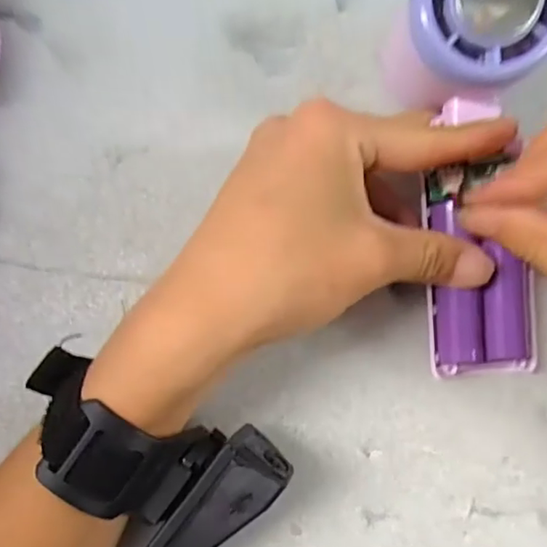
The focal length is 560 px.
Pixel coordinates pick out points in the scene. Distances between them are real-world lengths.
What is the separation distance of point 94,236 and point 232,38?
0.111 m

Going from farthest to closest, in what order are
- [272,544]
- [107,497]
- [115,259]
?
[115,259]
[272,544]
[107,497]

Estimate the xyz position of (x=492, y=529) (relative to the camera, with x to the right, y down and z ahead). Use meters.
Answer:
(0.093, 0.109, 0.230)

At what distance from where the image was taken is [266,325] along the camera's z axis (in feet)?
0.606

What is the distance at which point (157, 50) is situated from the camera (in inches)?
10.79

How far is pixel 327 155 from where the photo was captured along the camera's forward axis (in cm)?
19.5

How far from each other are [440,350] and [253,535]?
114 mm

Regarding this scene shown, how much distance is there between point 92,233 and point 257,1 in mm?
132

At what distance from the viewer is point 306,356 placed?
0.250 metres

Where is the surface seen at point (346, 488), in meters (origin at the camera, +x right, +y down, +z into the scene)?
(0.032, 0.094, 0.237)

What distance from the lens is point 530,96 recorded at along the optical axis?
275mm

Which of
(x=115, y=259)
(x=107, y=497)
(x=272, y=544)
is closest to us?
(x=107, y=497)

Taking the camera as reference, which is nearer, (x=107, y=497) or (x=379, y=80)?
(x=107, y=497)

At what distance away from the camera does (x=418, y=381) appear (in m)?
0.246

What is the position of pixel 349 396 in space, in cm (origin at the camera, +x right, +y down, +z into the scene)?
(3.4, 5.5, 24.7)

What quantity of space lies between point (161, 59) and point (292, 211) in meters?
0.129

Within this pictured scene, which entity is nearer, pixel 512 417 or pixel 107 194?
pixel 512 417

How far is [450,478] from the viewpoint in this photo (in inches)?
9.30

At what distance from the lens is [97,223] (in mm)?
264

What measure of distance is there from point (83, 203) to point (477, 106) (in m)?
0.174

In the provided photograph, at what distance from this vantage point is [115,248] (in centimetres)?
26.3

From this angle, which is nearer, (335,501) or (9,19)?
(335,501)

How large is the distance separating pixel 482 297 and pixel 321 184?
3.56 inches
